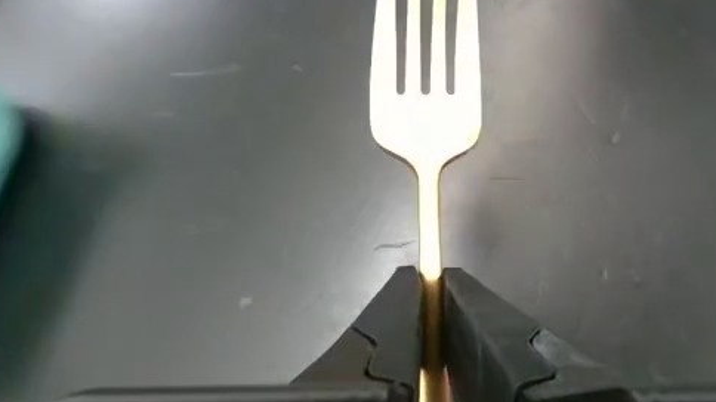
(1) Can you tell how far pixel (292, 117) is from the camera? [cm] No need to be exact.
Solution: 23
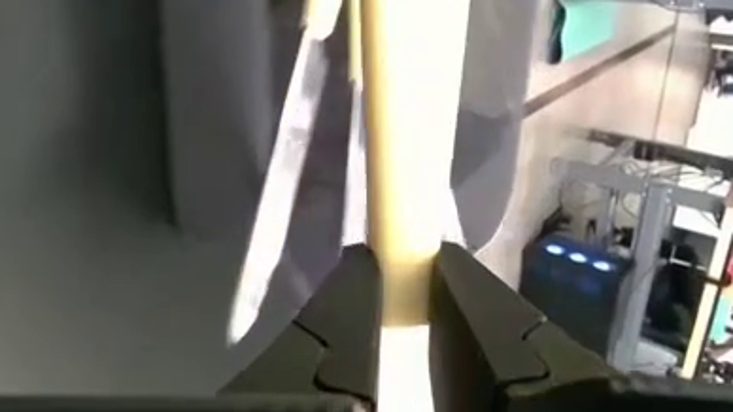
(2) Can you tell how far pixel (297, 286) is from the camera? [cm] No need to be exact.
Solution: 21
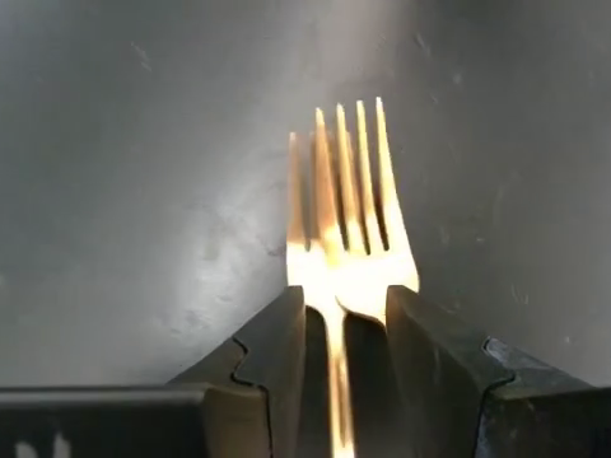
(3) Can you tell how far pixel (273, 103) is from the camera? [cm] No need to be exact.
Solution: 14
